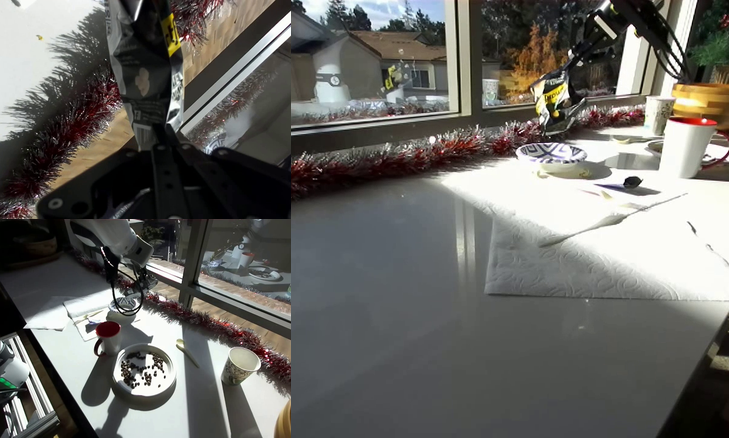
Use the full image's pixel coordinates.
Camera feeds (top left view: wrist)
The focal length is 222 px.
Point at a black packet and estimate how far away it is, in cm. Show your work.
Location: (144, 72)
Edge pixels: (115, 76), (182, 67)
Span in pixels = sqrt((182 - 115)**2 + (76 - 67)**2) = 68 px
Actual span ~ 4.7 cm
Distance from the camera = focal length * actual span / span in pixels = 222 * 4.7 / 68 = 15.3 cm
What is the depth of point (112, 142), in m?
0.547
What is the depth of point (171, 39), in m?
0.135
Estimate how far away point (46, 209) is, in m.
0.081
